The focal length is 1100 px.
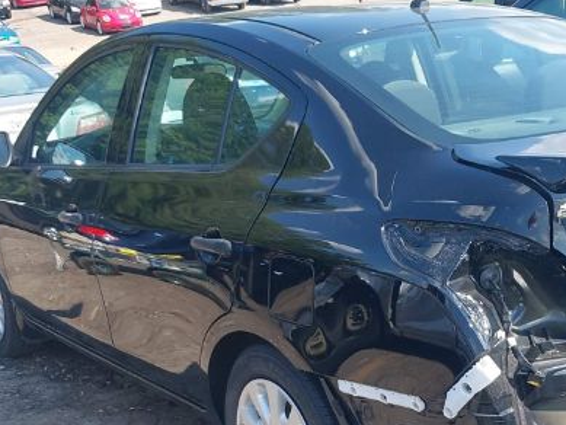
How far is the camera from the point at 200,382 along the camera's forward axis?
4176mm

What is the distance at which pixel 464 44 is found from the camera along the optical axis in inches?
160

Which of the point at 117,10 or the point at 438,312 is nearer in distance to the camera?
the point at 438,312

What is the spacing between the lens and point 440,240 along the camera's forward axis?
3.02 m

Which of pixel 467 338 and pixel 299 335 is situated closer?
pixel 467 338

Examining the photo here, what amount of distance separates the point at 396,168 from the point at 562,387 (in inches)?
32.1

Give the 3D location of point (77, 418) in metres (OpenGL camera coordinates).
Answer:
(-0.99, -0.99, -5.34)

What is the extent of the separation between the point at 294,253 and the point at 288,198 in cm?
21

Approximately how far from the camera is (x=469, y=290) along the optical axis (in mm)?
2924

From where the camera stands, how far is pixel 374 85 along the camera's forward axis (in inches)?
144

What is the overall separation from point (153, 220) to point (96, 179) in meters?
0.56

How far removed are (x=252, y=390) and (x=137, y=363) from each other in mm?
1005

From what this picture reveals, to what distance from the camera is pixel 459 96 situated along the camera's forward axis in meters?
3.74

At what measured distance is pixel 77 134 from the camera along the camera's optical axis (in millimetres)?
5095

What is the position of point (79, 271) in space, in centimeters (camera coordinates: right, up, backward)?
(-90, -26, -494)

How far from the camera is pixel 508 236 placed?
2898 millimetres

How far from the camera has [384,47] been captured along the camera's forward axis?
395cm

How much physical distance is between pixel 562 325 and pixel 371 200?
68 centimetres

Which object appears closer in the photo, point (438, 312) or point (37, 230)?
point (438, 312)

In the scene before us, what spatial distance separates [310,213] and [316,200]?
0.05m

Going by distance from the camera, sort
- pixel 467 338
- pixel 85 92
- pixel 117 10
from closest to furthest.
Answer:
pixel 467 338 < pixel 85 92 < pixel 117 10

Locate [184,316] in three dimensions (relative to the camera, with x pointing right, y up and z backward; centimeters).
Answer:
(-37, -39, -413)

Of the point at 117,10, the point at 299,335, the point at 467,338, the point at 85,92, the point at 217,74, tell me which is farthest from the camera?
the point at 117,10
